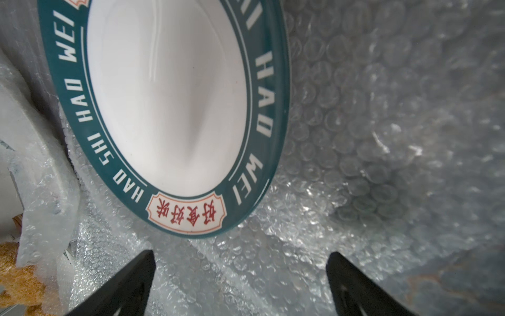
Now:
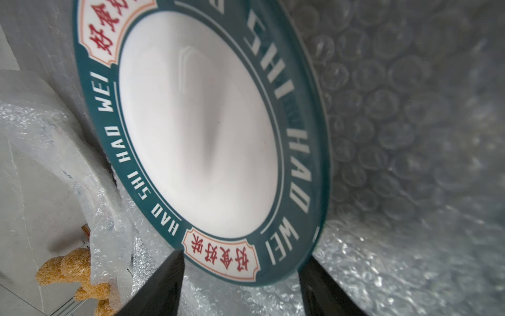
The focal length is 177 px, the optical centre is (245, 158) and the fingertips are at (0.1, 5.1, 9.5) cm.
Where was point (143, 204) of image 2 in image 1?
[103, 170]
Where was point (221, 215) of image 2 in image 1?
[191, 174]
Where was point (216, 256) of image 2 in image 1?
[182, 216]
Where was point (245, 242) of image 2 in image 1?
[213, 194]
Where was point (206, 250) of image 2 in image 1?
[172, 212]
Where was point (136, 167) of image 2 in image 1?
[98, 128]
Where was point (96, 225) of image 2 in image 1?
[35, 199]
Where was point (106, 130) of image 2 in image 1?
[66, 83]
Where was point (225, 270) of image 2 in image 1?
[191, 227]
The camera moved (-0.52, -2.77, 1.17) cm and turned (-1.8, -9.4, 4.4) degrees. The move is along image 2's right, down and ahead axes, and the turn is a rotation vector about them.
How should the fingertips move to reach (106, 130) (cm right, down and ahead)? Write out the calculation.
Same point in image 1: (66, 83)
Lens distortion: small, but non-square pixels can throw off triangulation
Estimated depth ~ 16.2 cm
Right of the camera ~ -12.7 cm
Down from the camera ~ -2.4 cm
Offset = (right, down, depth) - fingertips = (-12.7, -2.4, 16.2) - (0.1, 5.1, 9.5) = (-12.8, -7.5, 6.7) cm
If I closed now, would that point be between the fingertips? no
